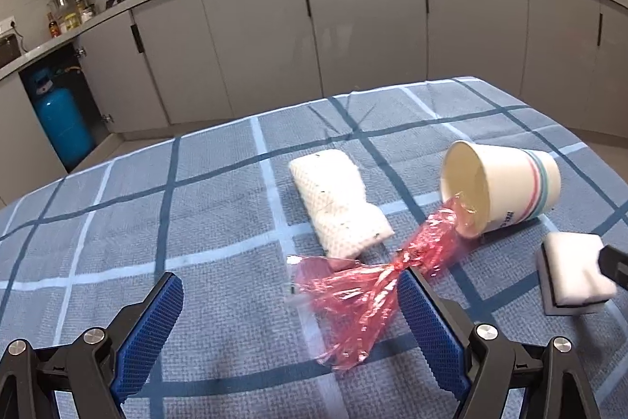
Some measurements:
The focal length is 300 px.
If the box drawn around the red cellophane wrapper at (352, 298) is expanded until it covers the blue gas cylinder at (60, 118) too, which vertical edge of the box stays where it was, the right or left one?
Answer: right
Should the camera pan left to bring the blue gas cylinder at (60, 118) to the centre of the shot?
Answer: yes
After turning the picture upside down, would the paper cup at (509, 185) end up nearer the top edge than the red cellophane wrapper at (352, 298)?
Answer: no
